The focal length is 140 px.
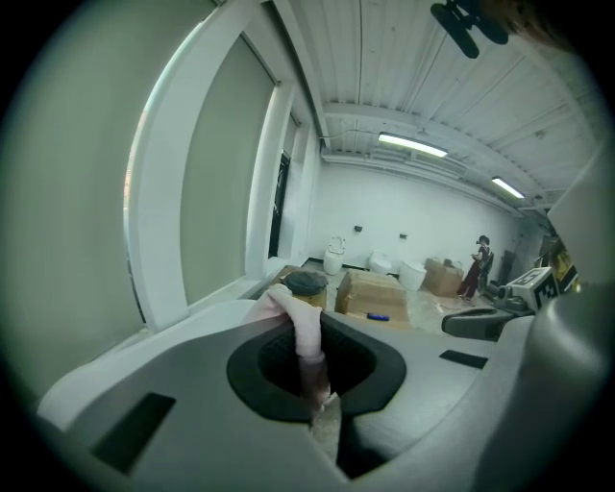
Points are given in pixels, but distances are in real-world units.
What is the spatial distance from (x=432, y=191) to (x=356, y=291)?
378.4 cm

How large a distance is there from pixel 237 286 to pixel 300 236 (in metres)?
1.58

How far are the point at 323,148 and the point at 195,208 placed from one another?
3146 mm

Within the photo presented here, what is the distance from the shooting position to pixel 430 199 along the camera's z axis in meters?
3.07

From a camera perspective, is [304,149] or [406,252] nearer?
[304,149]

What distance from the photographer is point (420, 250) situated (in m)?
3.30

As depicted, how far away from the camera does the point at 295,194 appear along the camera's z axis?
2.16 meters

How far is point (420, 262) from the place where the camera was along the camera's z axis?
334.5cm

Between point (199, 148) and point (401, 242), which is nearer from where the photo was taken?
point (199, 148)

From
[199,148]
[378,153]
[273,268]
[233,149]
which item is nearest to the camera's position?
[199,148]

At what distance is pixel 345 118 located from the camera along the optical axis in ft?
6.84

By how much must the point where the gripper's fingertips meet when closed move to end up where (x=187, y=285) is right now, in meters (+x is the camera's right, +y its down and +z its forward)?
(-0.843, 0.244, 0.690)

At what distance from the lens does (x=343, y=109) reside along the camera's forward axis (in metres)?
1.70

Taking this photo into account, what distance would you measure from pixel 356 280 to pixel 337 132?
2916 millimetres

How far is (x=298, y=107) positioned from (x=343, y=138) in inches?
61.75

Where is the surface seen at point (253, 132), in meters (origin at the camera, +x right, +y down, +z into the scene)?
(-0.525, -1.017, 1.100)

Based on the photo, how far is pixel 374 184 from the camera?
332.2 cm

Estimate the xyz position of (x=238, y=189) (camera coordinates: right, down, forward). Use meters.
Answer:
(-0.624, -0.461, 1.157)

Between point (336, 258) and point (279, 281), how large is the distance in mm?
2012

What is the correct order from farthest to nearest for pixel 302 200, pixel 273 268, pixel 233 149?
pixel 302 200 → pixel 273 268 → pixel 233 149

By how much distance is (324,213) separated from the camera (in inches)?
143.10

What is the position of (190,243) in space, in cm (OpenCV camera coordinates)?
(-78.2, 0.8, 79.7)

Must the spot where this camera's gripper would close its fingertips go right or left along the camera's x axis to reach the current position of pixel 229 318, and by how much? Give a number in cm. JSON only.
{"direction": "left", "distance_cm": 54.7}

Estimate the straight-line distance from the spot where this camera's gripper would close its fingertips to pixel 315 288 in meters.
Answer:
1.09

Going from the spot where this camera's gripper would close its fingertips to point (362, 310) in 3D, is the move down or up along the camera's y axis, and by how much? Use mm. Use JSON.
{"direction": "down", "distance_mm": 513}

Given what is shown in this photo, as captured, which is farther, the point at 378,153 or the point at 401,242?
the point at 401,242

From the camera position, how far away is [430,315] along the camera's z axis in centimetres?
186.0
